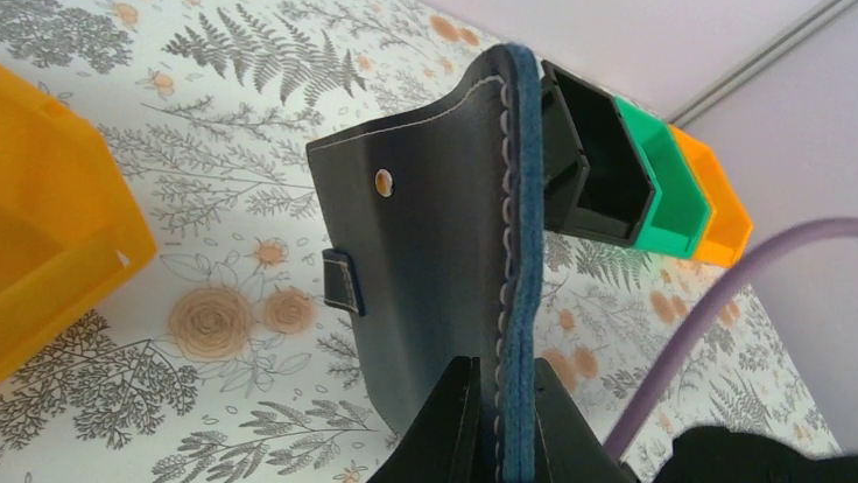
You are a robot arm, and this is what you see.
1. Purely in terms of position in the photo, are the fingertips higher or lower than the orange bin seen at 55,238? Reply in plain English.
In the photo, the fingertips appear lower than the orange bin seen at 55,238.
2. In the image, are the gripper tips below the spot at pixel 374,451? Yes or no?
No.
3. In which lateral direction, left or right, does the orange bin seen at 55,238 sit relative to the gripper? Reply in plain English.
Left!
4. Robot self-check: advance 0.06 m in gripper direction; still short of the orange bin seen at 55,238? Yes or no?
yes
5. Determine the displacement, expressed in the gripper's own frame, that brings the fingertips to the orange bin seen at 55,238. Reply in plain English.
The TCP reaches the orange bin seen at 55,238 after a tool-frame translation of 0.210 m to the left, 0.044 m down and 0.133 m forward.
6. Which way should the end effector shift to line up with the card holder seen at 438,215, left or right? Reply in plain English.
Hmm, left.
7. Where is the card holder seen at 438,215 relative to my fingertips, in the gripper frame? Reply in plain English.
You'd move 0.012 m to the left, 0.027 m up and 0.017 m forward.
